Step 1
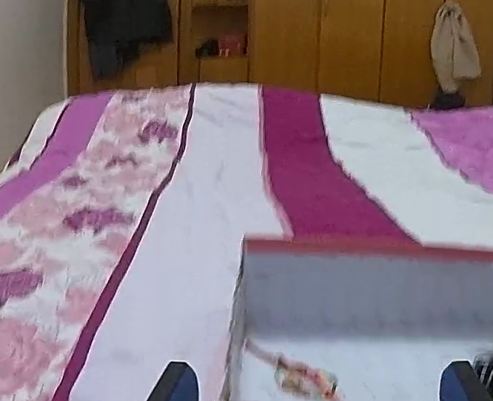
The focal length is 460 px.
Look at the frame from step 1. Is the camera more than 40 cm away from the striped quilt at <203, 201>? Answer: yes
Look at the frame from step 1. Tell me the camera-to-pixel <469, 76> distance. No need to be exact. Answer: around 251 cm
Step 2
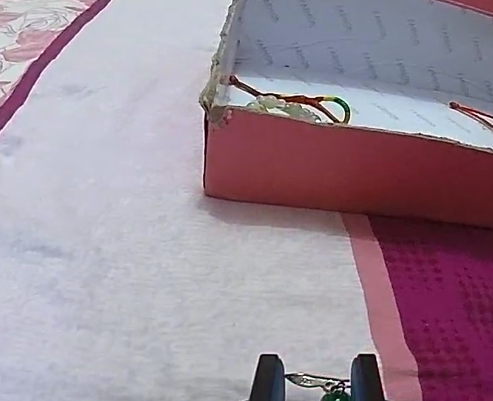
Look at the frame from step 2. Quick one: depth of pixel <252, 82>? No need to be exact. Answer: around 29 cm
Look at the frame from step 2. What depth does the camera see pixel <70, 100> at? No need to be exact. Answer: around 26 cm
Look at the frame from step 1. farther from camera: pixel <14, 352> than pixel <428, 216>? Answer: no
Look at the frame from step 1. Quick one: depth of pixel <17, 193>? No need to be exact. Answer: around 81 cm
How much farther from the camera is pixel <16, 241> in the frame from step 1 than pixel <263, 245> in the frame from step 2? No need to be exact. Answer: 39 cm
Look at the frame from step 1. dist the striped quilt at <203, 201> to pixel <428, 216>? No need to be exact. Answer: around 36 cm
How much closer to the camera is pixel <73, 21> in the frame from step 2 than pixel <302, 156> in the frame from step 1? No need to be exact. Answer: 70 cm
